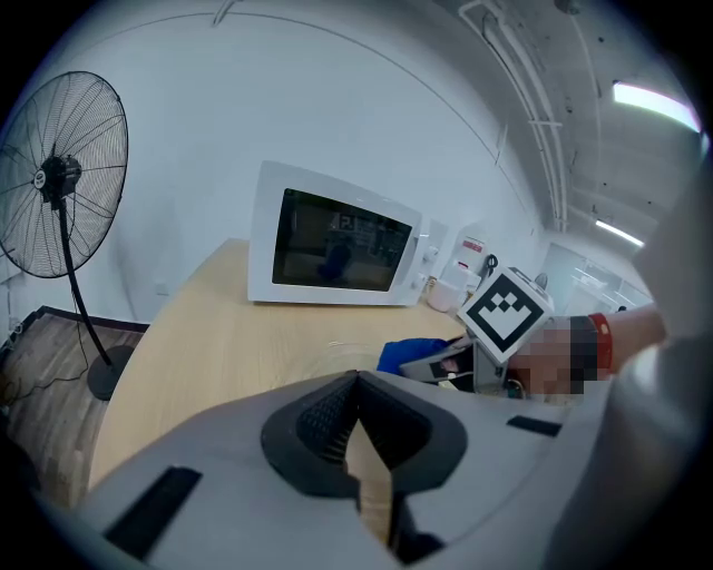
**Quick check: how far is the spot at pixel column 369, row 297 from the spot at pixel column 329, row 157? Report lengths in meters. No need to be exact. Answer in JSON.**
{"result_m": 0.86}

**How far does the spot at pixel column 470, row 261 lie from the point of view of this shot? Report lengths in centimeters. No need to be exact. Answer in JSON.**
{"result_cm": 139}

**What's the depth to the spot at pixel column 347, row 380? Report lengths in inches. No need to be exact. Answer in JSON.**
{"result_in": 4}

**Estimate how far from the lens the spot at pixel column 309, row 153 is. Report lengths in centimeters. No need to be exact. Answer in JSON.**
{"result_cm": 74}

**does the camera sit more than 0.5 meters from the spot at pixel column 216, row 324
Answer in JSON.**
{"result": false}

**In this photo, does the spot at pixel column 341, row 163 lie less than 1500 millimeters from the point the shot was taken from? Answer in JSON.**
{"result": true}

